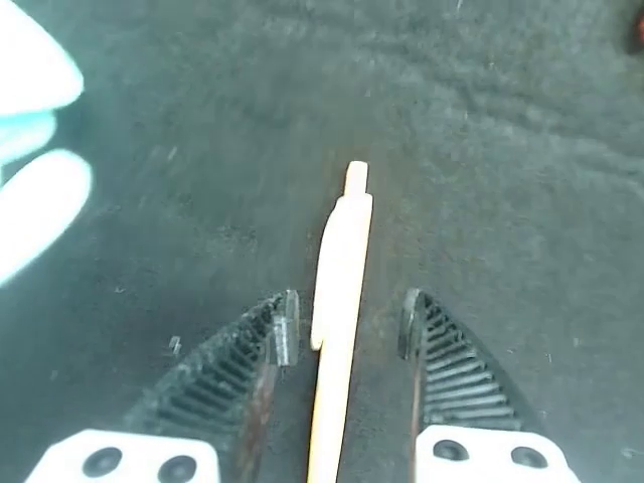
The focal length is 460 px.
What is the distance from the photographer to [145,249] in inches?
6.43

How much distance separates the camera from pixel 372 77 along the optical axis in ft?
0.506

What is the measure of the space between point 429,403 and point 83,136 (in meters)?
0.136

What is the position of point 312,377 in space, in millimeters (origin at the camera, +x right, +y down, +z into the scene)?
(-2, 56, 178)

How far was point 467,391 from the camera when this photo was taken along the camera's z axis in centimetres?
9.2

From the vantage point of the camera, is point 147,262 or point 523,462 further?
point 147,262

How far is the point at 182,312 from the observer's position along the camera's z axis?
17.0 cm

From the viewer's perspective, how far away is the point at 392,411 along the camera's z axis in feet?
0.608

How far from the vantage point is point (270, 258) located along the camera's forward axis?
0.168 m

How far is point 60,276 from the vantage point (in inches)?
6.42

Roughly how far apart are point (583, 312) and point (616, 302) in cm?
1.3

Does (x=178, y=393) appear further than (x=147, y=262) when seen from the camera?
No

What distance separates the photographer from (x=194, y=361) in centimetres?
10.1

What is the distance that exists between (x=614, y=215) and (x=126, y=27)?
0.182 metres

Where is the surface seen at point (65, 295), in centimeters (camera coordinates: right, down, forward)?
(-9.0, 2.2, 16.5)

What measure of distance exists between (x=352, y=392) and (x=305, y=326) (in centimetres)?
3.5

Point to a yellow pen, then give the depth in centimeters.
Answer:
(337,252), 15.7 centimeters
